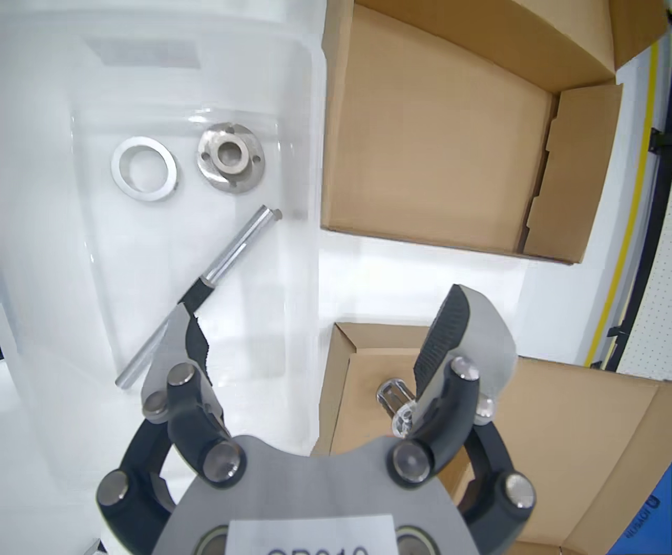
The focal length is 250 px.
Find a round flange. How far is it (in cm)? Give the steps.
Location: (229, 155)
Edge pixels: (231, 123), (231, 192)
Size in pixels = 192 - 123 = 69 px
True size ≈ 6.2 cm
Distance from the camera = focal length · true size / size in pixels = 250 · 6.2 / 69 = 22.5 cm
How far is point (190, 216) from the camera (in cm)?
23.2
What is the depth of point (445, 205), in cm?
29.6
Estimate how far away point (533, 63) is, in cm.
24.6
